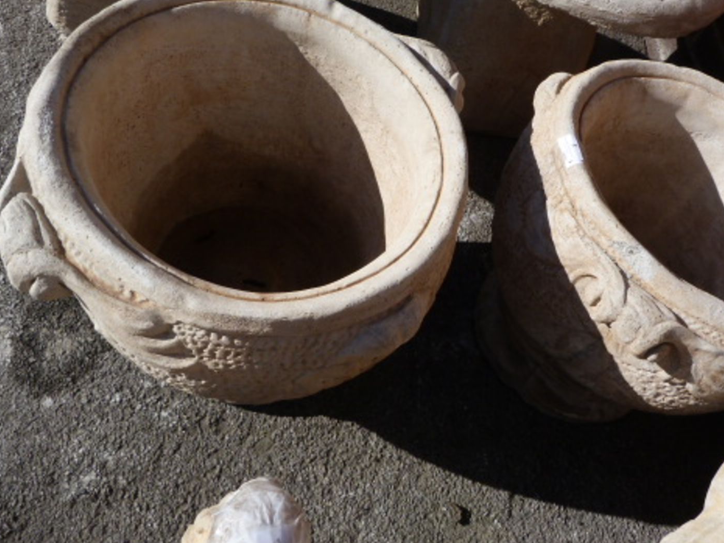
Q1. camera to the urn rim at pixel column 193, row 290 distance pls
[feet] Just the number.
A1. 2.9

Q2. How far away does the point at column 203, row 440 sit from the point where this was shot? [feet] Just the number.
A2. 3.9

Q3. what depth is the point at column 210, row 66 at
[feet] Just the number.
A3. 3.6

Q4. I want to know how far the point at column 404, row 389 is from the camera. [feet] Just the number.
A4. 4.2

Q5. Let me know the depth of the point at column 289, row 198. [feet] Just the number.
A5. 4.2

Q6. Estimate the true distance between the point at column 404, row 389 and the urn rim at pixel column 193, row 290. [feet] Just the number.
A6. 1.5

